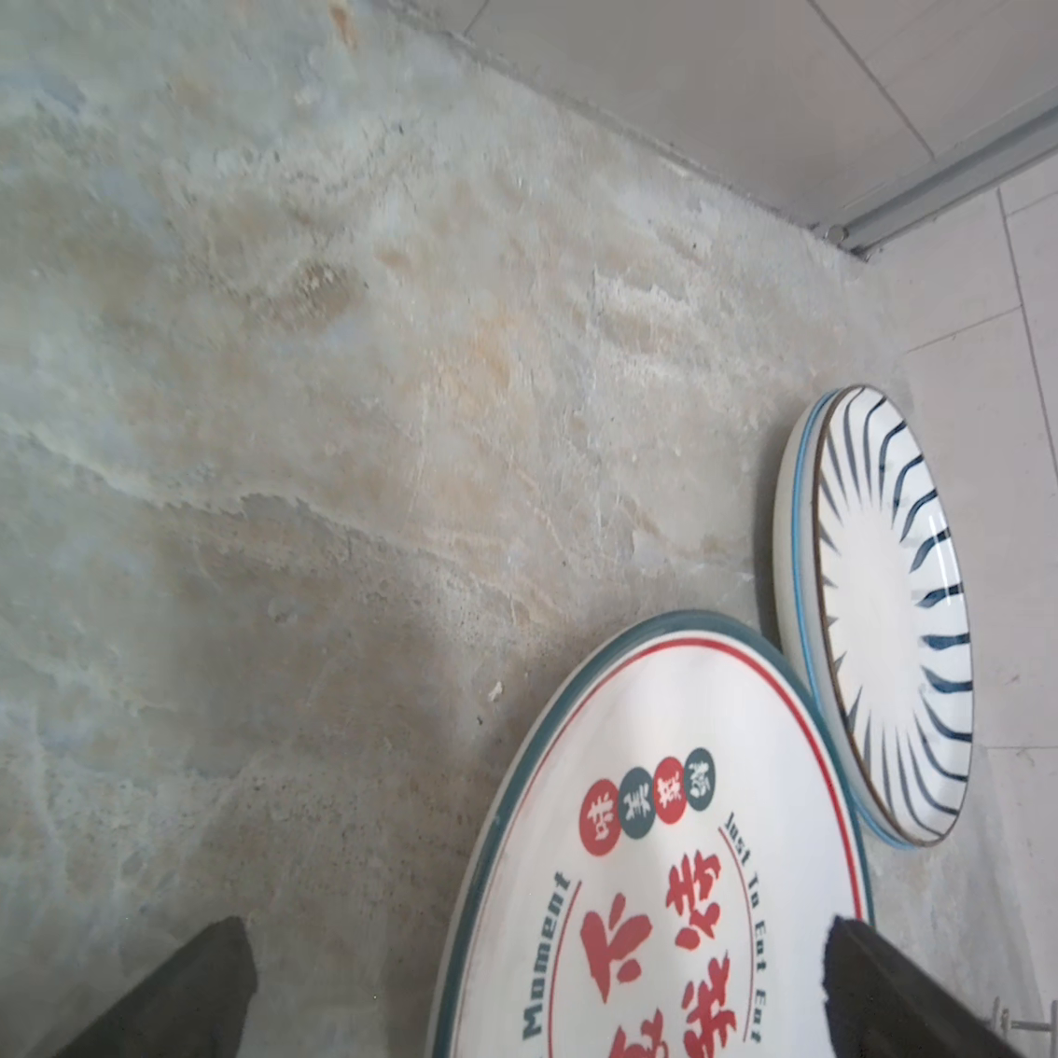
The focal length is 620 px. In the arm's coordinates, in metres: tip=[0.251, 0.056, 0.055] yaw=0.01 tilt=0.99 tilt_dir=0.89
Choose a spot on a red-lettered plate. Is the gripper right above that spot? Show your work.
Red-lettered plate: pixel (648, 872)
Spot straight below the gripper: (367, 910)
Gap right in the image ≈ 0.085 m
Gap up in the image ≈ -0.003 m
Image right, in the arm's axes = (cos(yaw), sin(yaw)) = (cos(0.01), sin(0.01)) = (1.000, 0.010)
Image up, in the arm's axes = (-sin(yaw), cos(yaw)) = (-0.010, 1.000)
Move = gap right × image right + gap up × image up = 0.085 × (1.000, 0.010) + (-0.003) × (-0.010, 1.000) = (0.085, -0.002) m
New position = tip + move = (0.251, 0.056) + (0.085, -0.002) = (0.336, 0.054) m
Distance to move = √(0.085² + (-0.002)²) = 0.085 m
Lined up (within 0.02 m)? 0.085 ≥ 0.02, so no
